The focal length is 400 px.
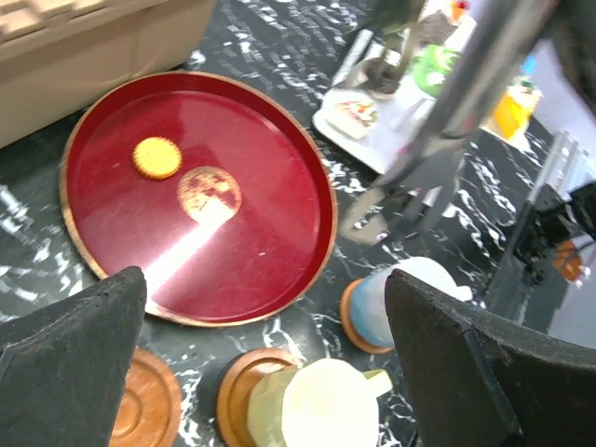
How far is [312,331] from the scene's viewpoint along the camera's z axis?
0.453 m

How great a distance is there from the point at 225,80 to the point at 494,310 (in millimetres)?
488

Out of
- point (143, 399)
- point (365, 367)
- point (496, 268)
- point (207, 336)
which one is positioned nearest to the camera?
point (143, 399)

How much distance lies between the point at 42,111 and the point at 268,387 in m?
0.329

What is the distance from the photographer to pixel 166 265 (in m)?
0.401

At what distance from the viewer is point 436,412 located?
0.107m

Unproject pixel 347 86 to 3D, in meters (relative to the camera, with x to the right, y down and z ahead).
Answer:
(0.073, -0.203, 0.604)

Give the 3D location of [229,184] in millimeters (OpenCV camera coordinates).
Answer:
(-81, -45, 469)

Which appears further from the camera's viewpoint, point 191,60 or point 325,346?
point 191,60

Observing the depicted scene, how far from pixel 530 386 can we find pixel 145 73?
477 millimetres

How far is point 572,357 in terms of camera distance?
0.072 m

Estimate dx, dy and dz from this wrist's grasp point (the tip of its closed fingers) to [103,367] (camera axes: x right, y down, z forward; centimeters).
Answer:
(-4.1, 2.1, -4.1)

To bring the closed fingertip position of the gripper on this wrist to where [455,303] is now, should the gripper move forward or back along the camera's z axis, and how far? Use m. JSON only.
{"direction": "back", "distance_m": 0.039}

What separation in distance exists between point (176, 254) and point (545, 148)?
0.762 meters

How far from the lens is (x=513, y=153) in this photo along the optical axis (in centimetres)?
76.8

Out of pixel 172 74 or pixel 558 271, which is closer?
pixel 172 74

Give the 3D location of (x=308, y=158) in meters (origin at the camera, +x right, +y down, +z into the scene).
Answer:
(0.013, -0.084, 0.524)

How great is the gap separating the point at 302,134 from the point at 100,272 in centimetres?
29.6

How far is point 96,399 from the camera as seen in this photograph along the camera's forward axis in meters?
0.104

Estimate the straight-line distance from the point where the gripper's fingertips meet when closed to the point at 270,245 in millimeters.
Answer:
316

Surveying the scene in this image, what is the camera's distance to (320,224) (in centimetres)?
50.2

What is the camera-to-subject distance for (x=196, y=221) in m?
0.434

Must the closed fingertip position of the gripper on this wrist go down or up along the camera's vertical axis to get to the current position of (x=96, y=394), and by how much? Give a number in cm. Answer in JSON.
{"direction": "down", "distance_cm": 2.7}

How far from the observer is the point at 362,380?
32.1 centimetres

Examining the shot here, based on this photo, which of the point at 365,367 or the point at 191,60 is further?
the point at 191,60

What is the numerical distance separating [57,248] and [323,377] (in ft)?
0.885

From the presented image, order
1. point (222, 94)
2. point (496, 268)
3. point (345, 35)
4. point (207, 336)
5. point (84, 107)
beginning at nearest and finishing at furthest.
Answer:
point (207, 336), point (84, 107), point (222, 94), point (496, 268), point (345, 35)
